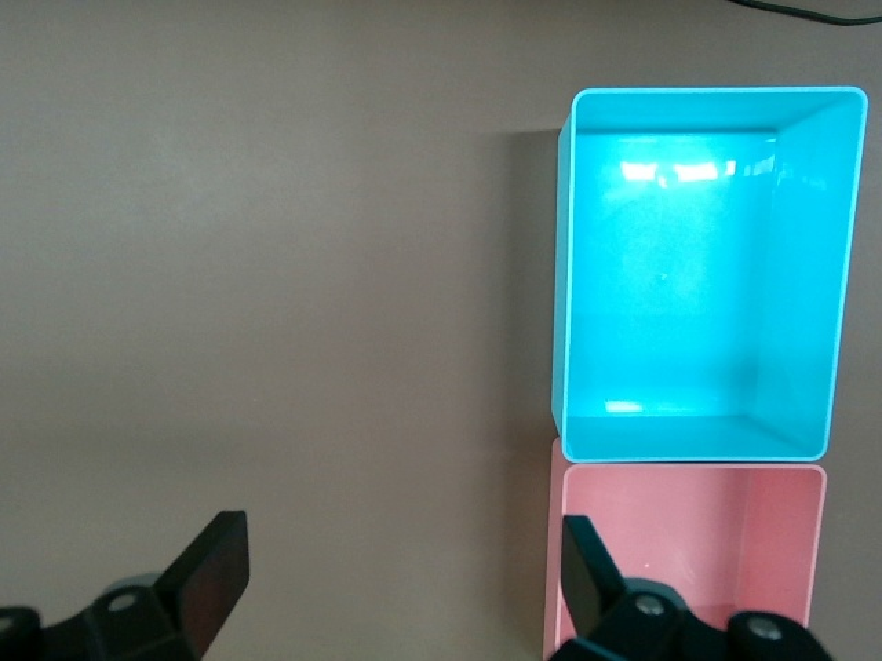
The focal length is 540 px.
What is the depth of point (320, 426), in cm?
58.9
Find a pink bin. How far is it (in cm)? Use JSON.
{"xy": [726, 533], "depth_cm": 60.3}
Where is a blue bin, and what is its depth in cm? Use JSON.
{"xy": [706, 200], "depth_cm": 54.4}
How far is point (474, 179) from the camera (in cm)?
54.4
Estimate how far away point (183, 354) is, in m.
0.577
